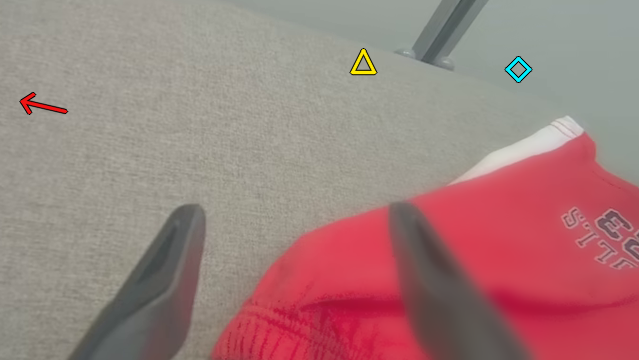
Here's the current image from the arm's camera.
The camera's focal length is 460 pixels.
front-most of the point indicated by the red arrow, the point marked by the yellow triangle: the point indicated by the red arrow
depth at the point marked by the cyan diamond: 0.762 m
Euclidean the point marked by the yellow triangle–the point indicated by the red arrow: 0.223 m
